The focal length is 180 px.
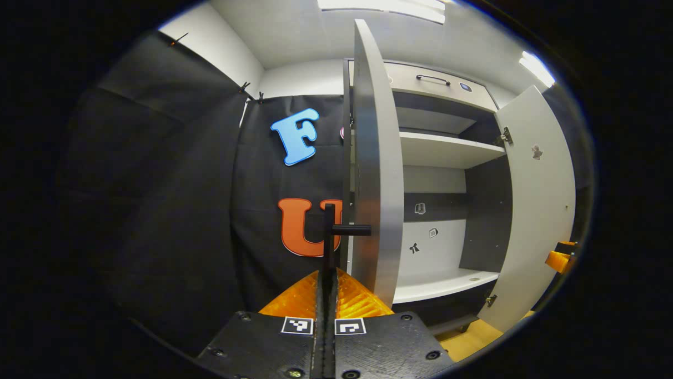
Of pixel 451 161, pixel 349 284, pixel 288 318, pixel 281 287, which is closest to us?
pixel 288 318

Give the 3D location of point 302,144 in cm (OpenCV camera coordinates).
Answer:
(-15.4, -23.4, 78.3)

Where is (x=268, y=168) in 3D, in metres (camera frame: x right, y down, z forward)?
(-0.304, -0.110, 0.749)

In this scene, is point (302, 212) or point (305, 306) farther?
point (302, 212)

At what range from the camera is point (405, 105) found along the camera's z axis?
424 mm

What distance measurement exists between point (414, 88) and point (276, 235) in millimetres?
735

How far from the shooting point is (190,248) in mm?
414

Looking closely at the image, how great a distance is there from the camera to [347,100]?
0.340m

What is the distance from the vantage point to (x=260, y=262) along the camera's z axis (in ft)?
2.080

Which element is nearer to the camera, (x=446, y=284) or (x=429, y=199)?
(x=446, y=284)

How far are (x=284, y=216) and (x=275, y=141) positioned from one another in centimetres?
40.7

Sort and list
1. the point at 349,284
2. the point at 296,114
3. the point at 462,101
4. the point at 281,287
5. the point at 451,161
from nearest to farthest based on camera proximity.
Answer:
the point at 349,284 → the point at 462,101 → the point at 451,161 → the point at 281,287 → the point at 296,114

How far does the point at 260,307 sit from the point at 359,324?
83.3 cm

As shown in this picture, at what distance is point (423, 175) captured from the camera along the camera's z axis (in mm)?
599

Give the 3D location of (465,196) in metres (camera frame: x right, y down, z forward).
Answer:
(0.512, 0.027, 0.573)

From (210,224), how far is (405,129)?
820mm

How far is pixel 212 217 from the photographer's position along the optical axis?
1.771 ft

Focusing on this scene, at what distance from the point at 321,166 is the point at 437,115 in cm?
51.6

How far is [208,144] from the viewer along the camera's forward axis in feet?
1.774

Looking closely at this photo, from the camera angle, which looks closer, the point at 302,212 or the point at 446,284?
the point at 446,284

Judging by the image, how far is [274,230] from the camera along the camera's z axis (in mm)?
670

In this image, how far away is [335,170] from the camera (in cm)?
75.8

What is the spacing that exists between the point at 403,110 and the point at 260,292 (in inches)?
37.56
